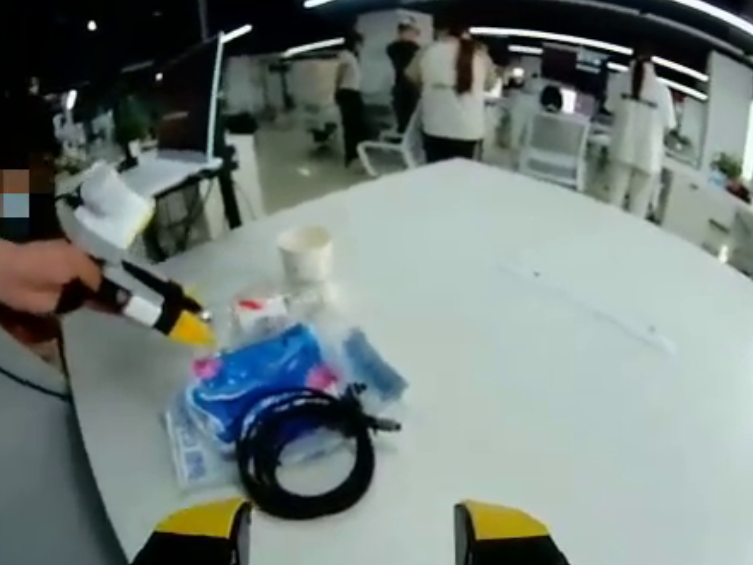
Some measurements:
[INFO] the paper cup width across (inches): 2.2
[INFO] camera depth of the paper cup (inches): 16.0
